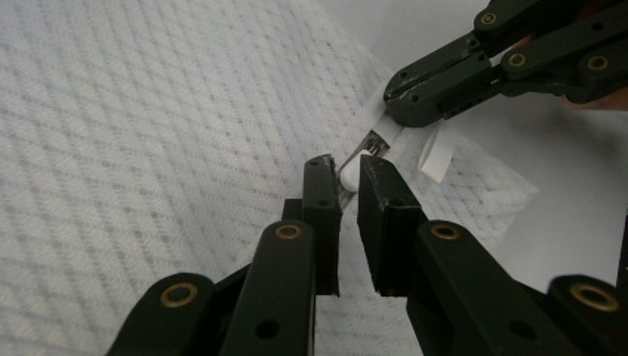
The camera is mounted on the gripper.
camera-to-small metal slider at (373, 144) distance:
0.14 meters
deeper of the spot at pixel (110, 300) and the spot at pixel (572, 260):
the spot at pixel (572, 260)
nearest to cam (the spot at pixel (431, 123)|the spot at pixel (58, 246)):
the spot at pixel (58, 246)
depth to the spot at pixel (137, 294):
0.10 meters
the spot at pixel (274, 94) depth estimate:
0.13 meters
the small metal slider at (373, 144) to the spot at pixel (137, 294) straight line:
0.10 meters
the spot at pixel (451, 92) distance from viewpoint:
0.13 meters
